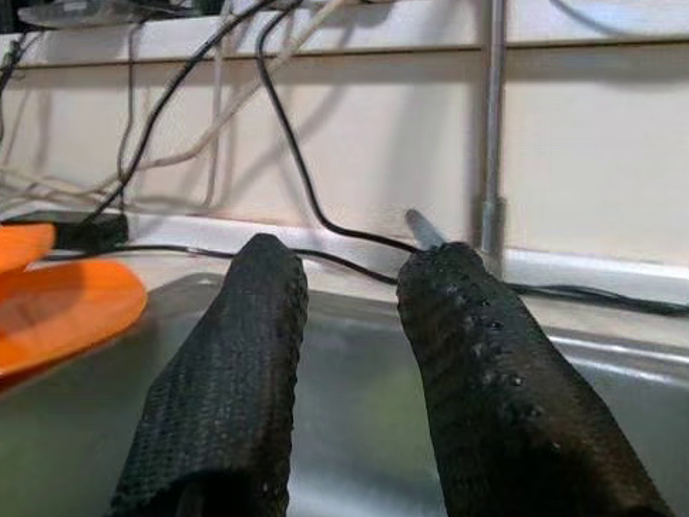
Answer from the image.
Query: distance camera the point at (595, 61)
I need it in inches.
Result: Around 16.2 in.
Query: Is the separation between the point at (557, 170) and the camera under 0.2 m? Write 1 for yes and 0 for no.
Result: 0
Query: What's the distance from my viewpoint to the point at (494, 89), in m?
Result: Around 0.389 m.
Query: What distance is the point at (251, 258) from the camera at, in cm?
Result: Around 9.2 cm.
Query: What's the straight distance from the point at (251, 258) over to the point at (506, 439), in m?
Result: Around 0.047 m.
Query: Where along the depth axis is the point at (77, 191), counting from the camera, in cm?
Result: Around 64.7 cm.
